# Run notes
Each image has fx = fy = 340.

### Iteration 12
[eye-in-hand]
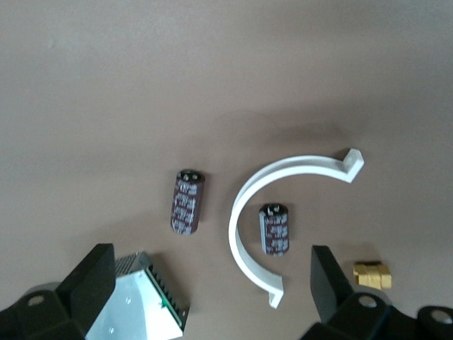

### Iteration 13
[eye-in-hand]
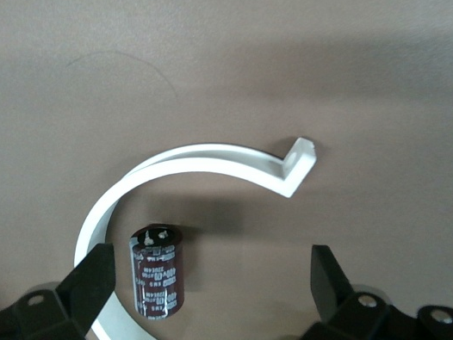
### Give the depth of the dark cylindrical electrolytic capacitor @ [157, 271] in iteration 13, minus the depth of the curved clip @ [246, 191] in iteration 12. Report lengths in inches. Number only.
-5.7


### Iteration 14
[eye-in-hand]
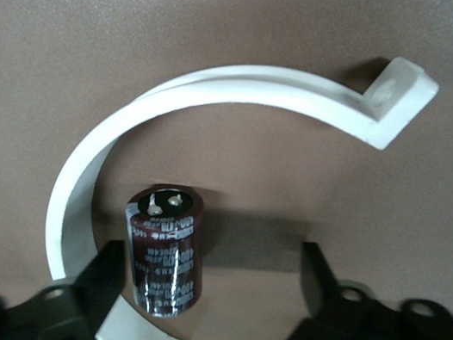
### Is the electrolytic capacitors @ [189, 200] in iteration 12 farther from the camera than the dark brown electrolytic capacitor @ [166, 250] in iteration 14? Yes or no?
Yes

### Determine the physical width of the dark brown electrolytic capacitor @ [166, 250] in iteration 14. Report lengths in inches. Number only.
1.1

